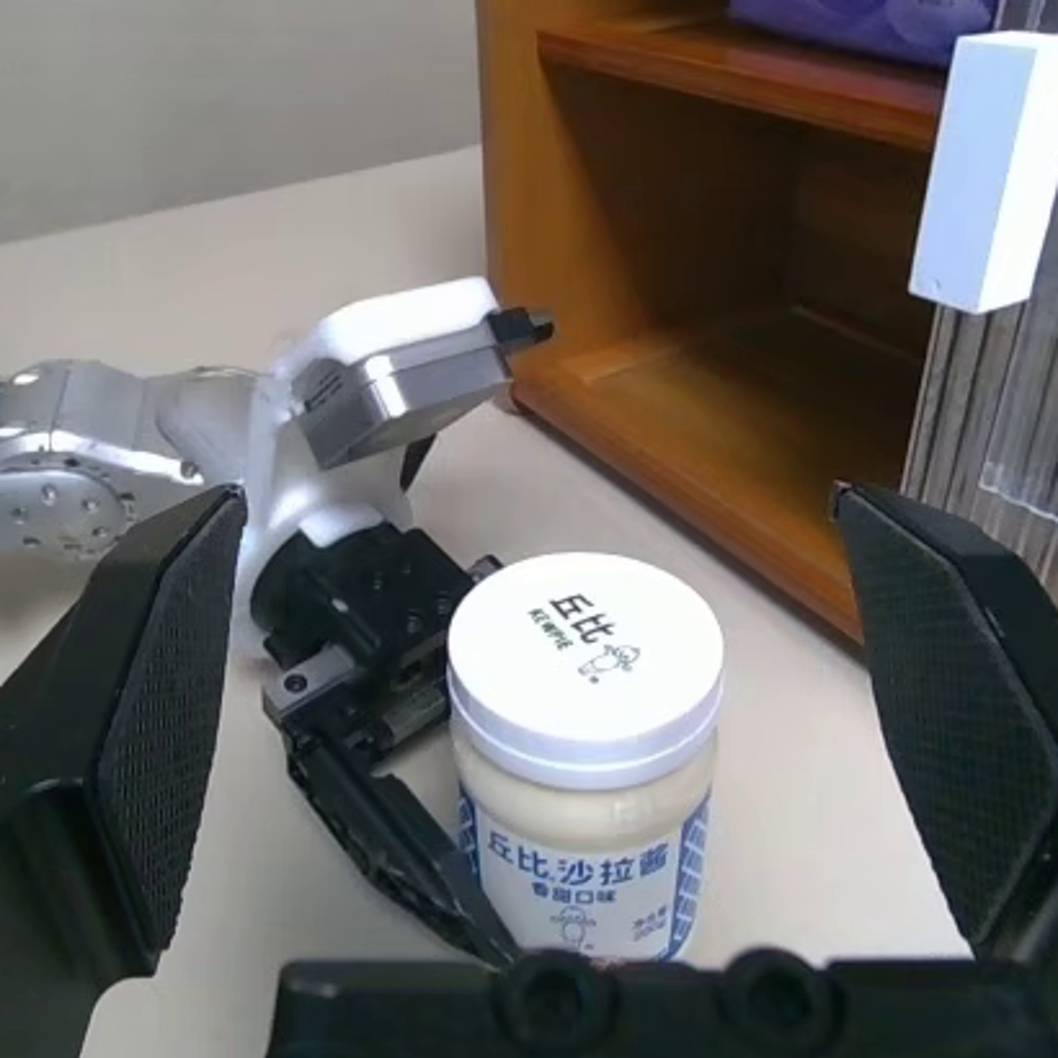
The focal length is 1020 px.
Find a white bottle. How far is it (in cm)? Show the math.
Pixel: (584, 654)
Opposite edges: (455, 757), (713, 757)
Apparent size = 713 − 455 = 258 px
Real size ≈ 5.0 cm
Distance from the camera = focal length × real size / apparent size = 1020 × 5.0 / 258 = 19.8 cm
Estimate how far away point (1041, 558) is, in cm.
25.7
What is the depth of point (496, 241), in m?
0.404
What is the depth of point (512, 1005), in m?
0.060
